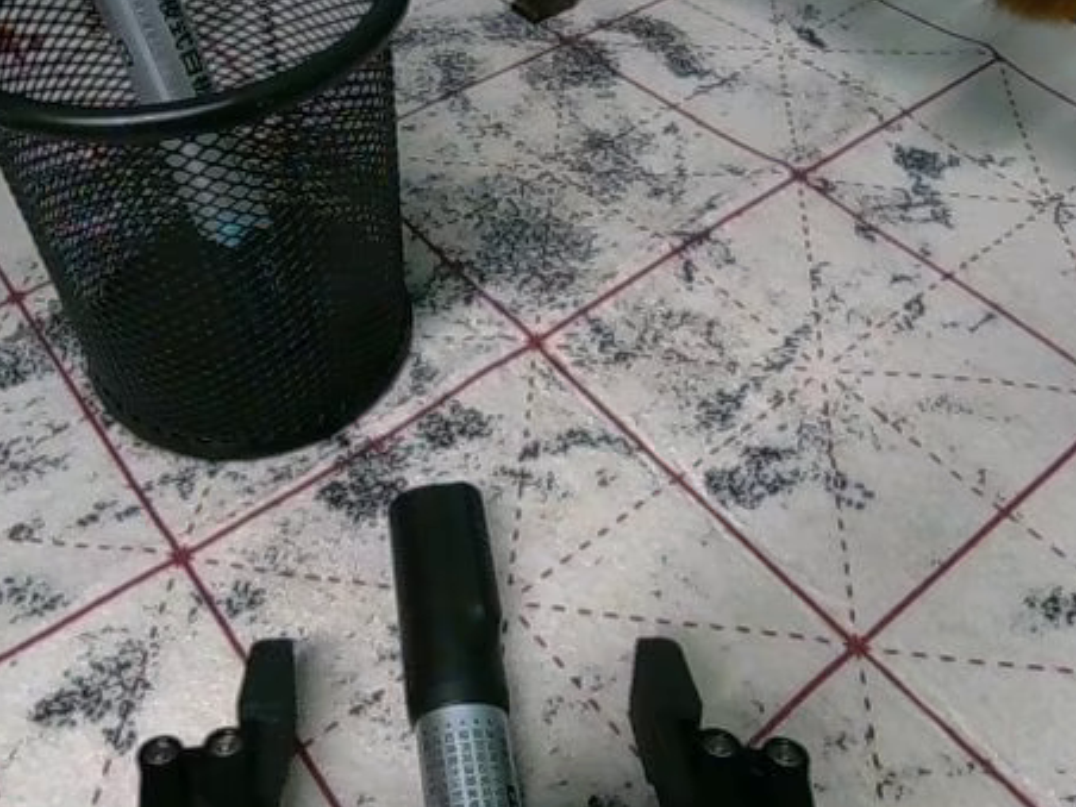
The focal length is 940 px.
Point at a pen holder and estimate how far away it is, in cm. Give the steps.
Location: (217, 232)
Edges: (40, 249), (392, 64)
Apparent size = sqrt((392 - 40)^2 + (249 - 64)^2) = 398 px
Actual size ≈ 7.6 cm
Depth = focal length * actual size / apparent size = 940 * 7.6 / 398 = 17.9 cm
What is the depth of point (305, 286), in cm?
18.9
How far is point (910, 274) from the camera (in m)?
0.249
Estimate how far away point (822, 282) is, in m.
0.248
